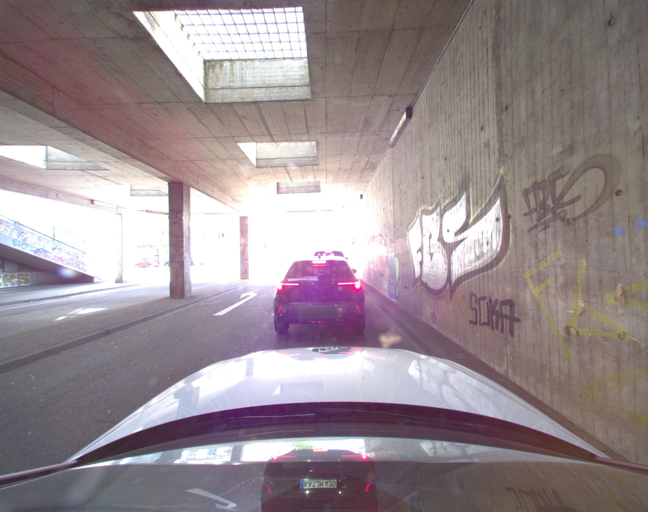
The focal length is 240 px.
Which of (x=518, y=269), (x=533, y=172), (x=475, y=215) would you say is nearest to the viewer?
(x=533, y=172)

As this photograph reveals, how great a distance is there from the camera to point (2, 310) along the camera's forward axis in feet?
26.2

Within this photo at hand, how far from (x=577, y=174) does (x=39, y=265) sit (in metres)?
21.7

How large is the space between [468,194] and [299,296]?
3.12m

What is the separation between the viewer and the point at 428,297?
16.2ft

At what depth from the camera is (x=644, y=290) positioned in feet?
5.17

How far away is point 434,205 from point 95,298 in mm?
13070

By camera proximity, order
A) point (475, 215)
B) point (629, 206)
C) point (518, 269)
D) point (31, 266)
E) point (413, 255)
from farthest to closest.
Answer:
point (31, 266) → point (413, 255) → point (475, 215) → point (518, 269) → point (629, 206)

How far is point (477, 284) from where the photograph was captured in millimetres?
3311

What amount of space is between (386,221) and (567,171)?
20.2 ft

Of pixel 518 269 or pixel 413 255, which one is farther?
pixel 413 255

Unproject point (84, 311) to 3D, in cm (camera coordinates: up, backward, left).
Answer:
(-166, -719, 725)

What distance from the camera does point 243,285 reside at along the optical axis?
12.7m

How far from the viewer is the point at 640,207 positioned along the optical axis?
5.22ft

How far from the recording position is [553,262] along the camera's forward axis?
221cm

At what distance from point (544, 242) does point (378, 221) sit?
286 inches

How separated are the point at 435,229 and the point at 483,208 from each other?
142cm

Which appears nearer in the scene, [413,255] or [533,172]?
[533,172]

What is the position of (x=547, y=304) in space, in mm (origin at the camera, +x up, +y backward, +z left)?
(-464, -2268, -2044)

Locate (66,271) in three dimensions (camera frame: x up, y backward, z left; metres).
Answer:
(-1.01, -14.51, 15.66)

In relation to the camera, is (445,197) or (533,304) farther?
(445,197)

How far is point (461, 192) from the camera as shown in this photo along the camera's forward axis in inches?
143

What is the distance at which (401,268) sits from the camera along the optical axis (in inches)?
266
